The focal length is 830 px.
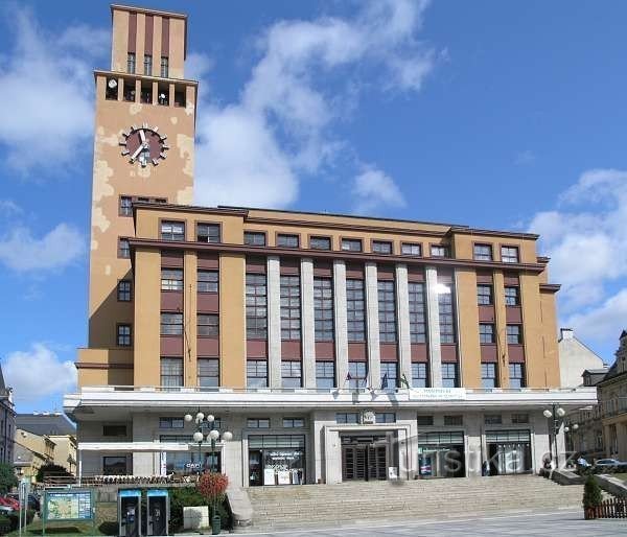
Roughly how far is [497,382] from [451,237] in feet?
37.6

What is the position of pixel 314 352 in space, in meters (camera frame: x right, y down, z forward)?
(0.04, 5.79, 57.25)

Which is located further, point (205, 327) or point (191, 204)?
point (191, 204)

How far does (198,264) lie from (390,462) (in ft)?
60.6

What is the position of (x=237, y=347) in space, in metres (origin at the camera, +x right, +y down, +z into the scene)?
(-5.05, 5.25, 55.41)

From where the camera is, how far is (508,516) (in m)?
41.3

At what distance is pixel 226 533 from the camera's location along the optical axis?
3841 cm

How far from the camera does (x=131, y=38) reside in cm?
7031

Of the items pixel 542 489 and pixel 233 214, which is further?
pixel 233 214

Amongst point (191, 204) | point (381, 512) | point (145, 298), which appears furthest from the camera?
point (191, 204)

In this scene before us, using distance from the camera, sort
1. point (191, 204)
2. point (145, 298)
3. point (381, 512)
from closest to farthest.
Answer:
point (381, 512) < point (145, 298) < point (191, 204)

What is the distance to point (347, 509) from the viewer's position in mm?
43375

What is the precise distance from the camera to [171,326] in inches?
2159

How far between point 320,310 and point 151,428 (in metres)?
14.2

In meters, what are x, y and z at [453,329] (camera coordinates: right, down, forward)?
(10.18, 4.46, 60.69)

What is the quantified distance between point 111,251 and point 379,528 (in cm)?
3547

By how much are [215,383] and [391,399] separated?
11693mm

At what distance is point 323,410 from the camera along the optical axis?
54.7 metres

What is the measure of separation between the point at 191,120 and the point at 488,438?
115 feet

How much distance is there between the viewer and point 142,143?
67.7 m

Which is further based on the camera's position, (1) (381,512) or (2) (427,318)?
(2) (427,318)

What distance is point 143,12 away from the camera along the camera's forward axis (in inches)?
2817

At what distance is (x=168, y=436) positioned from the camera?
52.6 m
